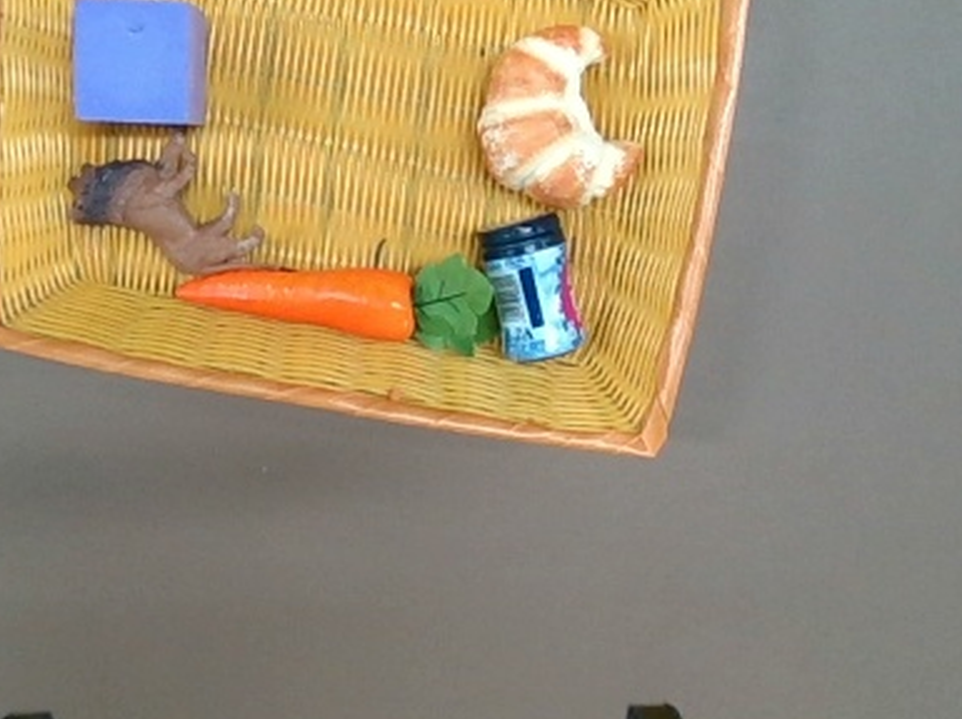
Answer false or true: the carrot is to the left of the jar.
true
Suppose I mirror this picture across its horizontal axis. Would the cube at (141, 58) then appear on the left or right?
left
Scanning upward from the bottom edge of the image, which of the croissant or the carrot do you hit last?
the croissant
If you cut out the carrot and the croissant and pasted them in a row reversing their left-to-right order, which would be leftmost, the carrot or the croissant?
the croissant
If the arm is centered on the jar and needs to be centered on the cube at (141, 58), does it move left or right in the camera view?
left
